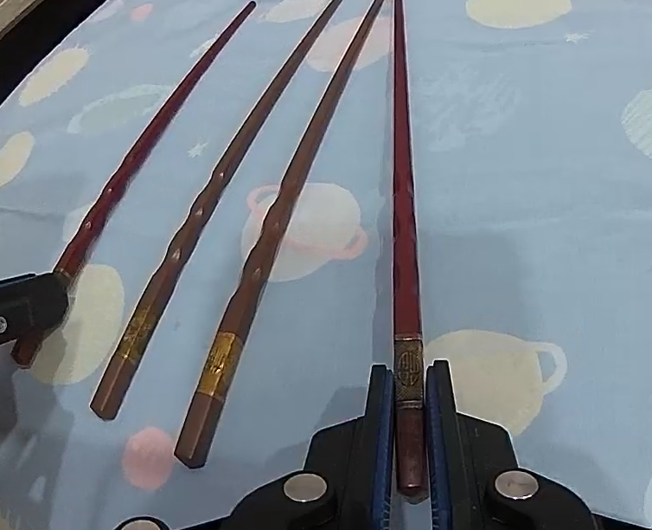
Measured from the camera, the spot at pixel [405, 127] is 19 cm away.
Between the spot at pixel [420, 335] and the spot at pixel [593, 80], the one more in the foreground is the spot at pixel [420, 335].
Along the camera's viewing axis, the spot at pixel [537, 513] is 6 cm out.
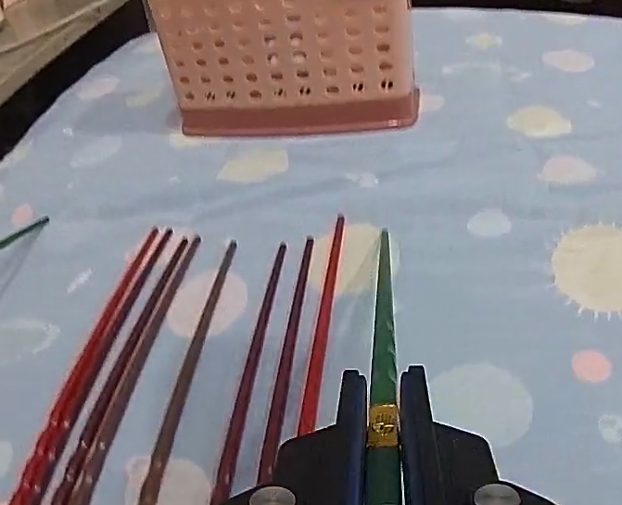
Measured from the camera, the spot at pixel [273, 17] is 36 cm away.
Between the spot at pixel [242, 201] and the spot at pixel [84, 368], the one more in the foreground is the spot at pixel [84, 368].
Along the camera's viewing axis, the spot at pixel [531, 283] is 28 cm out.
